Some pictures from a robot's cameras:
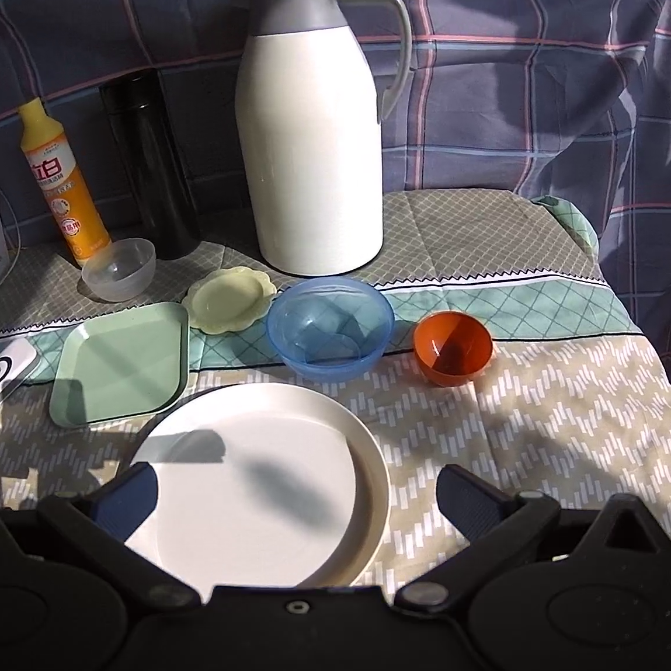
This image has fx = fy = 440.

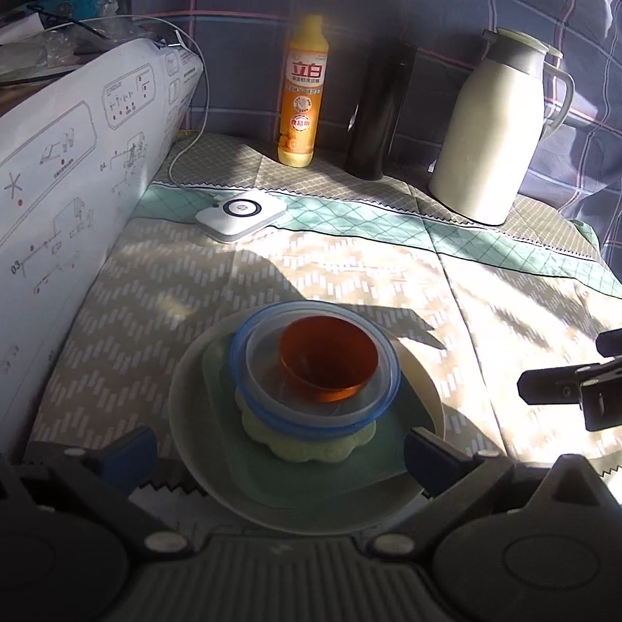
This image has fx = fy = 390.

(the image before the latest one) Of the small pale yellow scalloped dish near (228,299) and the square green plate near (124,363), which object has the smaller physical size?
The small pale yellow scalloped dish.

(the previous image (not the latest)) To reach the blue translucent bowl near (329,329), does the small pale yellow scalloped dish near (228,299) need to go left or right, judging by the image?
Right.

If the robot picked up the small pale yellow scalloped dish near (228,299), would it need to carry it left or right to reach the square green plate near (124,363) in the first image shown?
Left.

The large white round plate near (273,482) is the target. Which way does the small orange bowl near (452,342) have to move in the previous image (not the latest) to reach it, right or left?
Left.

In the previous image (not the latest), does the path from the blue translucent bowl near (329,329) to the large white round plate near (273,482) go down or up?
Down.

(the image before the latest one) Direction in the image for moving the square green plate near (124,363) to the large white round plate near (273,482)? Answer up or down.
Down.

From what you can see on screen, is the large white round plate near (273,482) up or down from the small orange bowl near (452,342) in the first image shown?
Down.

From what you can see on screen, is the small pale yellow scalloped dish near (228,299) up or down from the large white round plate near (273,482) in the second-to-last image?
Up.

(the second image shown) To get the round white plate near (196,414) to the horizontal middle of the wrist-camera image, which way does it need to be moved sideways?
Right.

